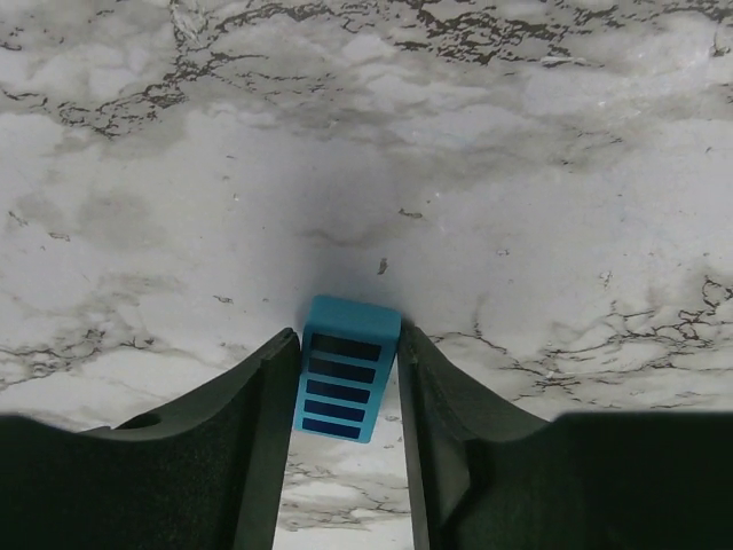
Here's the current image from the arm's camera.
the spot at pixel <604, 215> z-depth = 5in
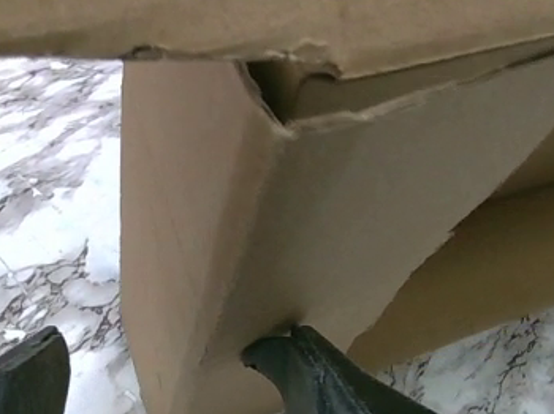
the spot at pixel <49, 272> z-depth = 10in
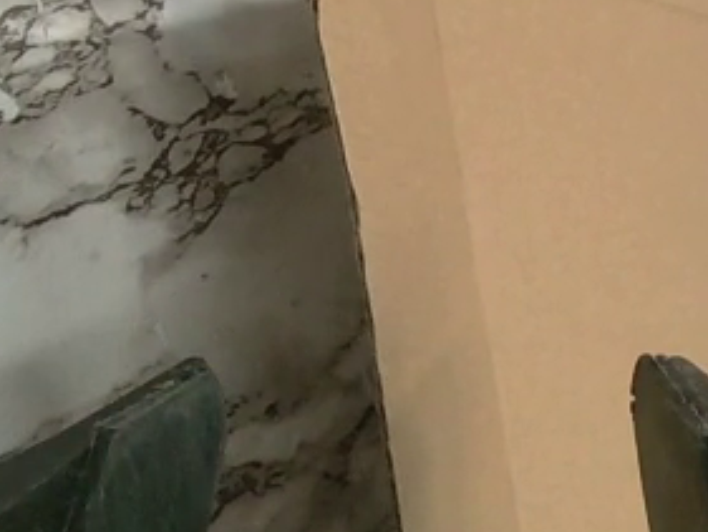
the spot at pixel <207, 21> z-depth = 9in
